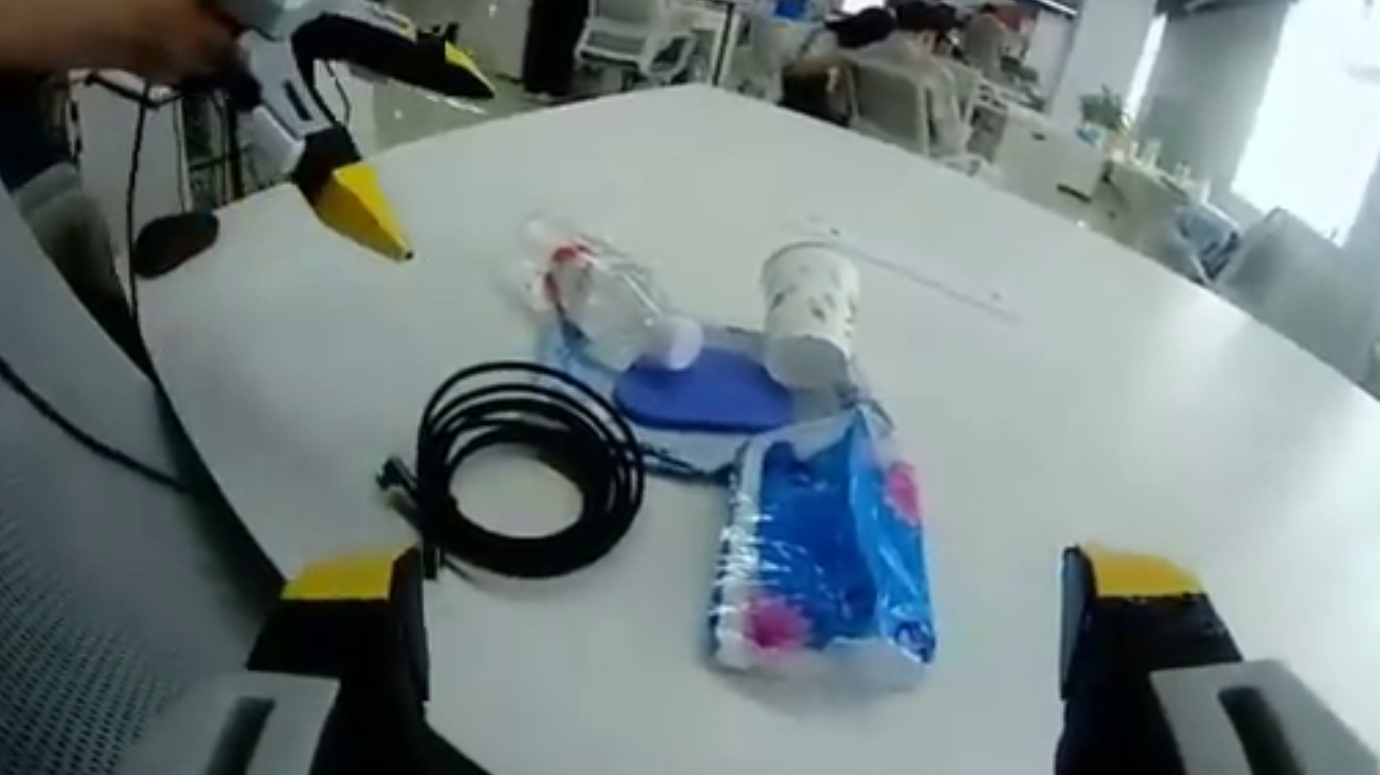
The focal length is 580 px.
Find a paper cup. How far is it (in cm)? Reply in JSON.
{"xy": [806, 278], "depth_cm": 37.7}
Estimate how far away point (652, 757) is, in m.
0.17
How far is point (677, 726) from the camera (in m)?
0.19
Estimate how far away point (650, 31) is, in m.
2.73
